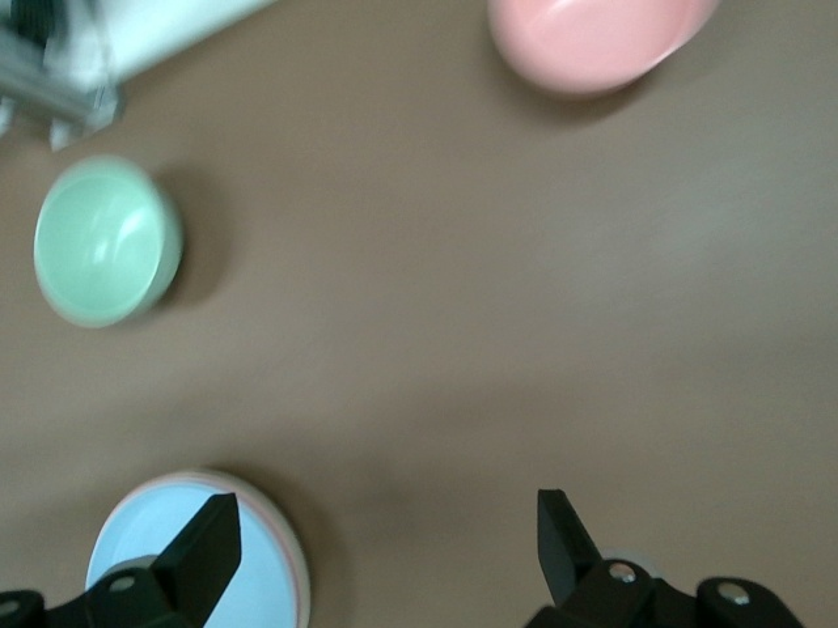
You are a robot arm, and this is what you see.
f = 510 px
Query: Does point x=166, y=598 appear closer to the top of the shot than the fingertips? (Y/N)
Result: N
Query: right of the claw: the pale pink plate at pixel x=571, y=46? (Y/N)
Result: Y
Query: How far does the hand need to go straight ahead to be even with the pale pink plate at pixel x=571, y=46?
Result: 24.0 centimetres
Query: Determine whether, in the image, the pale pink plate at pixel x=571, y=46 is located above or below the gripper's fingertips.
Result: above
